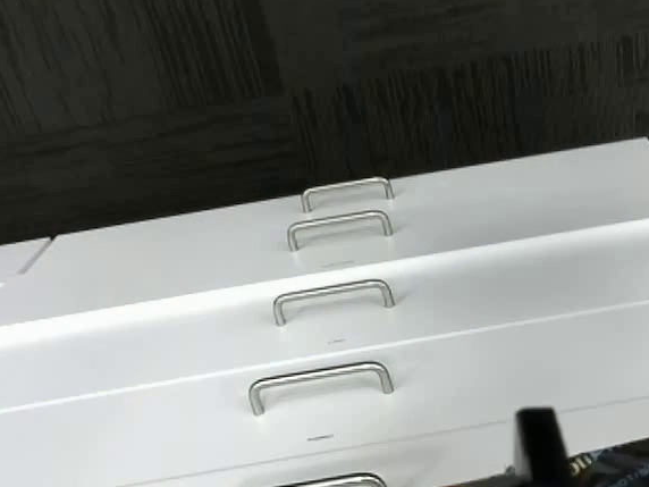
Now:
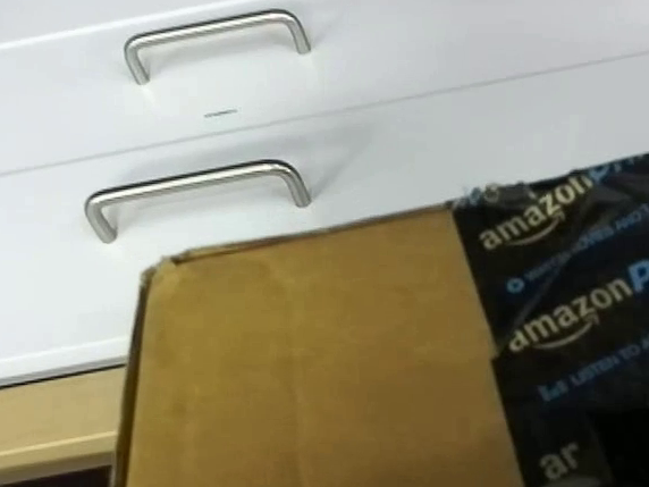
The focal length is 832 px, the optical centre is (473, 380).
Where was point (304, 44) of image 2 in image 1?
[389, 387]
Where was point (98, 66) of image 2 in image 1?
[225, 401]
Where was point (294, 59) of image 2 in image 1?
[380, 397]
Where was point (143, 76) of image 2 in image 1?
[260, 409]
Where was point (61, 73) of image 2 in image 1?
[195, 406]
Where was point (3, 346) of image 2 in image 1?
out of view
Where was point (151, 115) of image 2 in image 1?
[264, 438]
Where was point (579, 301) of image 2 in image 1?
out of view
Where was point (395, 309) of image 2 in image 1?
out of view
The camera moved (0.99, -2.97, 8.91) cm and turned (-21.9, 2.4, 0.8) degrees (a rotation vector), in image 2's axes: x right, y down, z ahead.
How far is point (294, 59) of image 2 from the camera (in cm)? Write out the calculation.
Same point in image 1: (380, 397)
Lens distortion: small
Corrected for the turn = (380, 397) rotated by (21.9, -2.4, -0.8) degrees = (334, 66)
Parallax in x = 334 - 294 = 40 px
Pixels from centre = 334 - 473 = -139 px
Depth = (focal length * move right - pixels from centre * move ahead) / parallax = (832 * 0.99 - (-139) * 8.91) / 40 = (823.68 - (-1238.49)) / 40 = 2062.17 / 40 = 51.6 cm
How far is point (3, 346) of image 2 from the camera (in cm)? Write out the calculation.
Same point in image 1: out of view, so can't triangulate
Depth ≈ 40.6 cm
